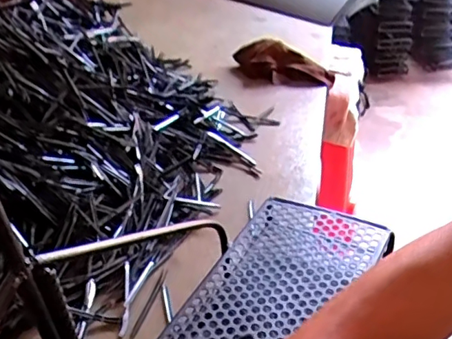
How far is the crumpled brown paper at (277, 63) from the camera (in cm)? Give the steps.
Edges: (232, 54), (335, 78)
Actual size ~ 19.5 cm
Size in pixels = sqrt((335 - 232)**2 + (78 - 54)**2) = 106 px
Focal length ~ 540 px
Distance from the camera = focal length * actual size / size in pixels = 540 * 19.5 / 106 = 99.3 cm
